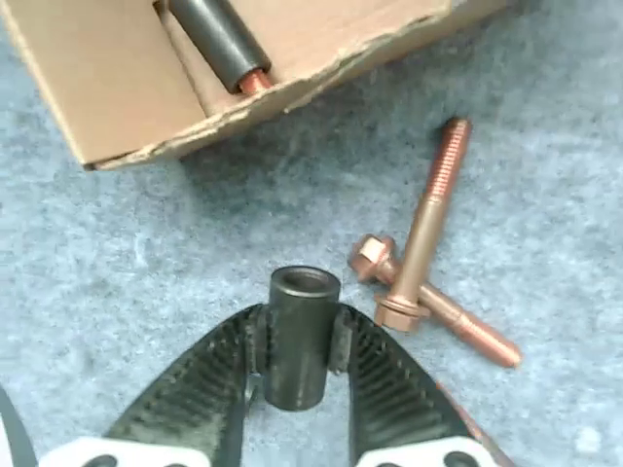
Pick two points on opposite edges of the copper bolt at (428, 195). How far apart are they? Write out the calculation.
True size: about 7.1 cm
Edge pixels: (396, 326), (446, 124)
Size in the image = sqrt((446 - 396)^2 + (326 - 124)^2) = 208 px
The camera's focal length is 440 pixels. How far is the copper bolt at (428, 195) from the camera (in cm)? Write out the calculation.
Depth = focal length * true size / size in the image = 440 * 7.1 / 208 = 15.0 cm
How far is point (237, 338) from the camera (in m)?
0.10
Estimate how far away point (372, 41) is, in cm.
10.4
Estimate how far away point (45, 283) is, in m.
0.20
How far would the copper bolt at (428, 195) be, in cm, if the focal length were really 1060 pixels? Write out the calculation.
Depth = focal length * true size / size in the image = 1060 * 7.1 / 208 = 36.2 cm
